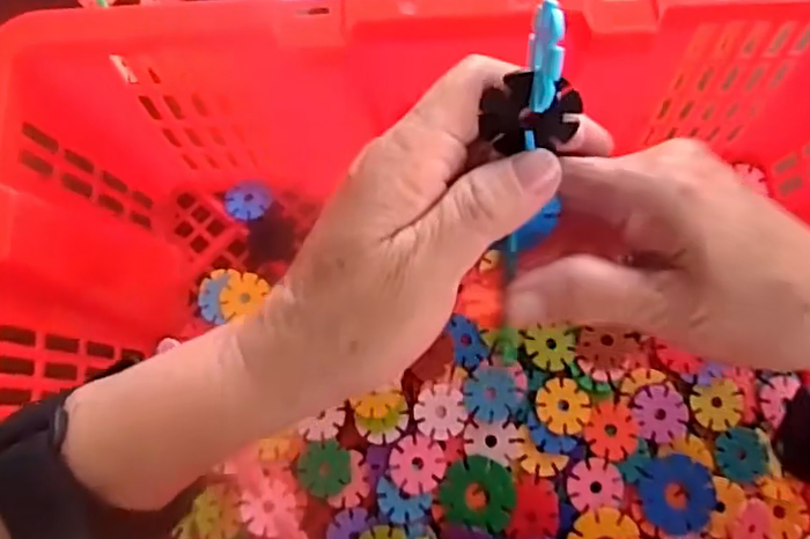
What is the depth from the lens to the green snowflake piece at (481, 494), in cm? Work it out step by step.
Edges: (478, 455), (478, 528)
Actual size across the line of sight ≈ 4.2 cm
Size in pixels = 528 - 455 = 73 px
Focal length ≈ 720 px
Distance = focal length * actual size / size in pixels = 720 * 4.2 / 73 = 41.4 cm
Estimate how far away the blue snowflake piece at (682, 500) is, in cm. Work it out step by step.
Edges: (676, 453), (676, 536)
Actual size across the line of sight ≈ 4.8 cm
Size in pixels = 536 - 453 = 83 px
Distance = focal length * actual size / size in pixels = 720 * 4.8 / 83 = 41.6 cm
